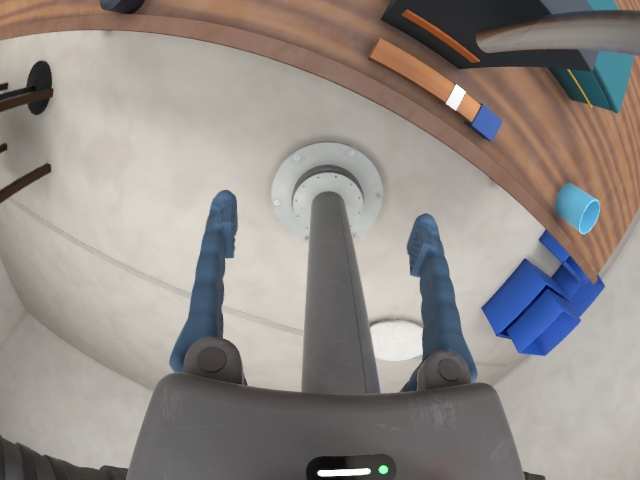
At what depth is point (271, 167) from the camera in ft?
3.76

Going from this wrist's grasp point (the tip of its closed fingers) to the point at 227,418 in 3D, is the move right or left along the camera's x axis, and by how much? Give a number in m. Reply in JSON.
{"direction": "left", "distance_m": 0.025}

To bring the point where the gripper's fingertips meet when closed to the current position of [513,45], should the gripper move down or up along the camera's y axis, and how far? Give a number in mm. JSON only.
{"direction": "up", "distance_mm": 117}

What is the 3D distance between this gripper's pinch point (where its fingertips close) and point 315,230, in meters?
0.65

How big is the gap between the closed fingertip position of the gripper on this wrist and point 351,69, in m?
0.24

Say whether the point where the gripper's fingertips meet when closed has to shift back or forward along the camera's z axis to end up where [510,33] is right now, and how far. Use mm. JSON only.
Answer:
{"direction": "back", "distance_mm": 85}

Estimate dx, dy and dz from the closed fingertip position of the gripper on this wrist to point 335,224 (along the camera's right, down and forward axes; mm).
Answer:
(46, -36, 641)

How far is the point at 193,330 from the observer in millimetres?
75

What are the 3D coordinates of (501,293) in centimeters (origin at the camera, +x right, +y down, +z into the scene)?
(140.1, 41.3, 156.9)

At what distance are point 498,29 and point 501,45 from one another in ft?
0.04

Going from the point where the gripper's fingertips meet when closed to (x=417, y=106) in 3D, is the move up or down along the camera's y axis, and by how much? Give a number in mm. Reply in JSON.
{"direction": "up", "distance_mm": 175}

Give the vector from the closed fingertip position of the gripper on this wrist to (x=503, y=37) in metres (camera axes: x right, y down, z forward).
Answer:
(0.121, -0.124, -0.077)

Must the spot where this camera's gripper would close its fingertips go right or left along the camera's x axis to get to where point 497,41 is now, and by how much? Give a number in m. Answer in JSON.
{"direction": "right", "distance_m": 0.122}

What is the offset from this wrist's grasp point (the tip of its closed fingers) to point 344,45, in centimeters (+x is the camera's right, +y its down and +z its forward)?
(2.9, -25.3, 9.7)

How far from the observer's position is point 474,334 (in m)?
1.93

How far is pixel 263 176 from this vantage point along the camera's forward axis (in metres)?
1.17

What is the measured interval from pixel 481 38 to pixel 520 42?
0.04 meters

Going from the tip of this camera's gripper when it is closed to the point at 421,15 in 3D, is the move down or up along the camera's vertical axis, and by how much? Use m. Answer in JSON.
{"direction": "up", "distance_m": 0.235}

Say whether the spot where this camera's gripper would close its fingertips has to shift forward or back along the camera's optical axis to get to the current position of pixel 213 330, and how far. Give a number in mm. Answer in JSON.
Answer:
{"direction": "back", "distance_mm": 98}
